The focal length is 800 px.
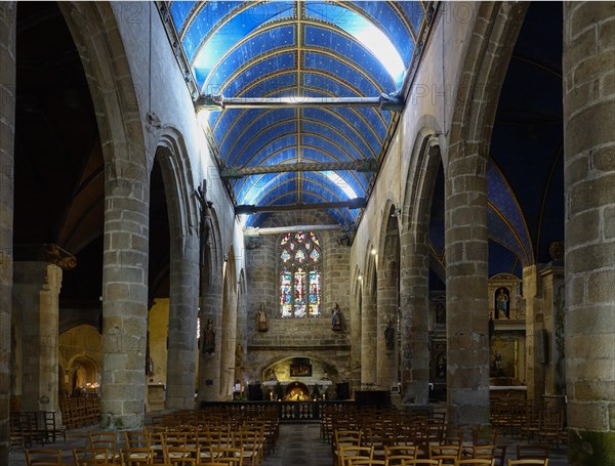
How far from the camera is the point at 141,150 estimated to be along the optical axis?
1351cm

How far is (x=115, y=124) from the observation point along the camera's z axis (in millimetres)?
13164

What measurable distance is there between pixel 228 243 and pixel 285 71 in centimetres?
774

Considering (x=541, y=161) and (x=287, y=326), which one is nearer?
(x=541, y=161)

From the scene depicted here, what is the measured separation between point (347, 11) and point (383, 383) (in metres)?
11.1

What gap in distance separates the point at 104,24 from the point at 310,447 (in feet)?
28.6

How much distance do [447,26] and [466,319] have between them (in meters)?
5.32

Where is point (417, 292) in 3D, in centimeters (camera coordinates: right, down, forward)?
(252, 136, 1828)

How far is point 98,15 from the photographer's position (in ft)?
38.8

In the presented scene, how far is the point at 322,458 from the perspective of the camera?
1357cm

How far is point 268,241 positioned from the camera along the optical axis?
40500 mm

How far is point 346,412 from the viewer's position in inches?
652

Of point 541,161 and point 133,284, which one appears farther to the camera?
point 541,161

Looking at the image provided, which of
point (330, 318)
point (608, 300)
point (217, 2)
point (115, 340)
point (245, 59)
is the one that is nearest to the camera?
point (608, 300)

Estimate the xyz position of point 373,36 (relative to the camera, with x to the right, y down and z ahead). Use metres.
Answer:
(1.64, -4.89, 19.88)

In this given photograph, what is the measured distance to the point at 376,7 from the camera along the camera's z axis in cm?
1814

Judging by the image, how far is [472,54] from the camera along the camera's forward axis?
40.8ft

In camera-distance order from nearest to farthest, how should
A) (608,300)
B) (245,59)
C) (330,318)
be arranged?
(608,300)
(245,59)
(330,318)

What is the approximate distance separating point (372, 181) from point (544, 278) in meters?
8.16

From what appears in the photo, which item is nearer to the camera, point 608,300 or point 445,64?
point 608,300

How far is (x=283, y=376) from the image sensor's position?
3925 centimetres

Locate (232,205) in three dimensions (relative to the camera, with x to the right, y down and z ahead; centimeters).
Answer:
(-286, -105, 3030)

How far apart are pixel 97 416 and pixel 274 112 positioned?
1156cm
